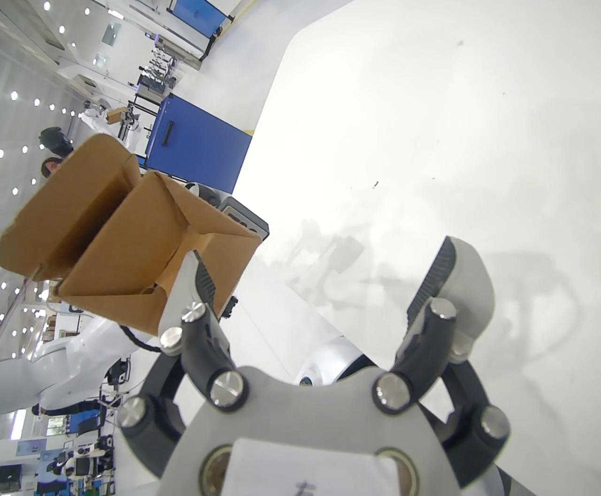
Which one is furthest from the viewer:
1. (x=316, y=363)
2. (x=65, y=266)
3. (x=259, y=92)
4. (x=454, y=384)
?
(x=259, y=92)

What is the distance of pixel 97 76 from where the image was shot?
177.61 inches

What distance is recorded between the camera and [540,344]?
6.79 inches

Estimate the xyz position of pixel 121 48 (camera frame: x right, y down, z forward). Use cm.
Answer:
(-401.1, -407.5, 438.6)

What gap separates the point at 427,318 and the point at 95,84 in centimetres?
742.4

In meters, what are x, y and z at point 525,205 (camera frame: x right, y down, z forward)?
(0.198, -0.029, 0.200)

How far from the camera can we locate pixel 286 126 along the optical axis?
53.2 centimetres

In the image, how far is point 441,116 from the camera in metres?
0.274

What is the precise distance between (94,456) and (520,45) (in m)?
6.876

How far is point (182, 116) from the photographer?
1183 millimetres

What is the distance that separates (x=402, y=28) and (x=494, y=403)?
0.506 meters

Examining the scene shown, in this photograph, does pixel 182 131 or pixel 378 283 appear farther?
pixel 182 131

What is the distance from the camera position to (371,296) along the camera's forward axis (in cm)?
28.6

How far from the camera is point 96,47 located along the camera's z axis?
13.920 ft

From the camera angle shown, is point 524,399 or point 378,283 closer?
point 524,399

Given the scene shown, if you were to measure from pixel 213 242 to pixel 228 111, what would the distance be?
3.534 meters

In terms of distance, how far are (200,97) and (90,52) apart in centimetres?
277.6

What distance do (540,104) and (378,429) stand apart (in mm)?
312

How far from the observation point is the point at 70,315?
4.059 m

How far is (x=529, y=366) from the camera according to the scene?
6.84 inches

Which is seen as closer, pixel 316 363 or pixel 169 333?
pixel 169 333

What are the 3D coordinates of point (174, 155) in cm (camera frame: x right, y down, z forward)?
(-72.8, -45.7, 121.1)

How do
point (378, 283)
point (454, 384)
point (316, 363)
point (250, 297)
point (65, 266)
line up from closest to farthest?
point (454, 384), point (65, 266), point (378, 283), point (316, 363), point (250, 297)
